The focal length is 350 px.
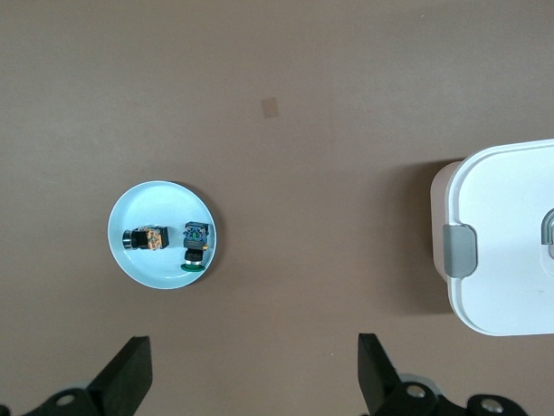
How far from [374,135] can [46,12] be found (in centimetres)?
55.6

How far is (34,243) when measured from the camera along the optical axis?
24.38 inches

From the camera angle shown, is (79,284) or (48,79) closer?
(48,79)

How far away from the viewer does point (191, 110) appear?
0.56m

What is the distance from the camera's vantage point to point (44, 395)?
0.67 metres

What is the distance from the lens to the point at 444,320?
1.936 ft

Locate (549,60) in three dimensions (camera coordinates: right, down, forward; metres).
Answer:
(0.406, -0.220, 0.518)

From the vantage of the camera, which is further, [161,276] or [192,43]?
[161,276]

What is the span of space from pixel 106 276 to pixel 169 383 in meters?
0.23

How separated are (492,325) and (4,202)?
2.566 ft

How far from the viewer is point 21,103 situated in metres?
0.58

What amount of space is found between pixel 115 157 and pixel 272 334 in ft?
1.33

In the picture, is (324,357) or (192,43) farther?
(324,357)

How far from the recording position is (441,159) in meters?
0.55

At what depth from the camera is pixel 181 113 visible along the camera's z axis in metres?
0.57

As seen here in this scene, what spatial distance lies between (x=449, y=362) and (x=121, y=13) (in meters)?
0.79

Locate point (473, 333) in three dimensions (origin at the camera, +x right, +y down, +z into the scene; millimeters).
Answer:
(335, 214, 590)

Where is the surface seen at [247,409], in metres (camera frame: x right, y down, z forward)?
(-0.054, 0.370, 0.642)

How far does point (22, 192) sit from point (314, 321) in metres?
0.55

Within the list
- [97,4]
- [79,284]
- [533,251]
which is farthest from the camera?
[79,284]

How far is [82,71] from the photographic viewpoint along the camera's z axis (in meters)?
0.57

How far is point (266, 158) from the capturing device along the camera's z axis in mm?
569

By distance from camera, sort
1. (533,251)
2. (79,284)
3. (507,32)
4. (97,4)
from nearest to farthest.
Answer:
(533,251), (507,32), (97,4), (79,284)
